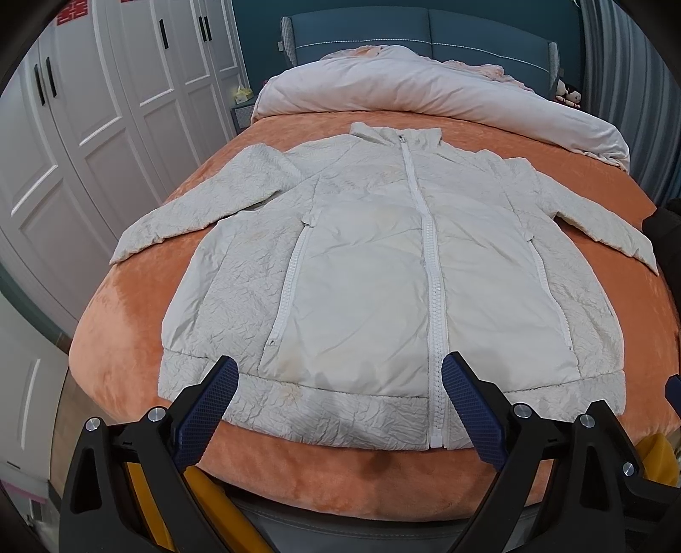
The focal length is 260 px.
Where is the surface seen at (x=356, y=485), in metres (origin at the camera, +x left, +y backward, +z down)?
(-0.012, -0.170, 0.164)

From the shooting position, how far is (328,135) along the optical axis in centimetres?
65.9

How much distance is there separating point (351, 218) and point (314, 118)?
728 mm

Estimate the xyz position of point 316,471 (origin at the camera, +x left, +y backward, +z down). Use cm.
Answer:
(2.2, -18.0, 15.7)

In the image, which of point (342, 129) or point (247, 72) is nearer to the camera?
point (342, 129)

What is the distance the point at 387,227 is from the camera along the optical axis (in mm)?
297

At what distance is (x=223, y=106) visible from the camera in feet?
4.59

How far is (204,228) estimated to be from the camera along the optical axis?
0.41m

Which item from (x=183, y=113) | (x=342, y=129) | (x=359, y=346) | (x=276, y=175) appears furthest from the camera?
(x=183, y=113)

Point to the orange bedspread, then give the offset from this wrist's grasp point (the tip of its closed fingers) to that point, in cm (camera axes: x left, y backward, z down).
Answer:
(127,306), offset (34.0, -18.2, -0.1)

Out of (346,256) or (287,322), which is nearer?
(287,322)

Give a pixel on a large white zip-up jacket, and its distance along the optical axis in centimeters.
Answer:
(366, 263), 26.5 centimeters

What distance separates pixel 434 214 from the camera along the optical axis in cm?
31.9

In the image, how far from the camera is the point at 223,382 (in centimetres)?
9.4

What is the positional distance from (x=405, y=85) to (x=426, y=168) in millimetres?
549

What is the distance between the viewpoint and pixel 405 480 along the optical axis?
16.9 centimetres

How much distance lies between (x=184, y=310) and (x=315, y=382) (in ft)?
0.55

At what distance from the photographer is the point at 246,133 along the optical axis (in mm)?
798

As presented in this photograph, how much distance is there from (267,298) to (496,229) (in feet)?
0.93
